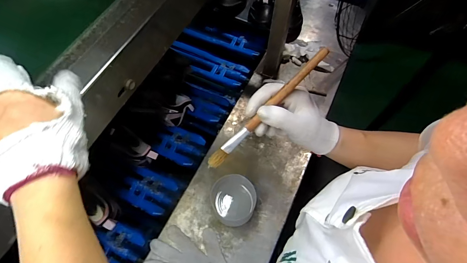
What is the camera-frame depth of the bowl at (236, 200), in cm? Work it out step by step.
Edge pixels: (233, 174), (233, 226)
Real span across the view ≈ 11.8 cm
Span in pixels = 226 − 174 = 52 px
Focal length ≈ 280 px
Depth = focal length × real span / span in pixels = 280 × 11.8 / 52 = 63.5 cm
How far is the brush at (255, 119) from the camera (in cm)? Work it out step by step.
Edge pixels: (208, 167), (327, 48)
Real span across the view ≈ 20.0 cm
Span in pixels = √((327 − 208)² + (167 − 48)²) = 168 px
Depth = focal length × real span / span in pixels = 280 × 20.0 / 168 = 33.3 cm
